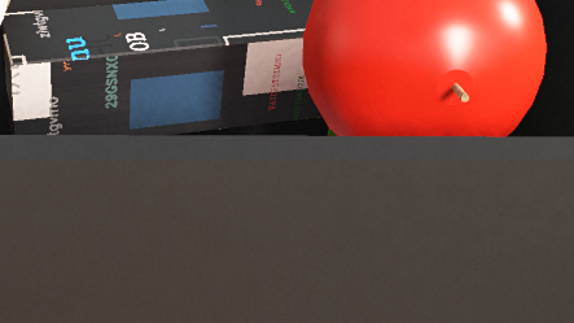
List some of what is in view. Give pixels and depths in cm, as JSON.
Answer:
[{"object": "box", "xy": [157, 65], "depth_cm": 42.8}]

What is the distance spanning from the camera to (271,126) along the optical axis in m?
0.587

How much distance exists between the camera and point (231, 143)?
0.259 m

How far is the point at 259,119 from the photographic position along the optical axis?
0.463 meters

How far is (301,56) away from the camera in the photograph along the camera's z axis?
1.474 feet

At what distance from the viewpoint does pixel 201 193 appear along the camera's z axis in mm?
256
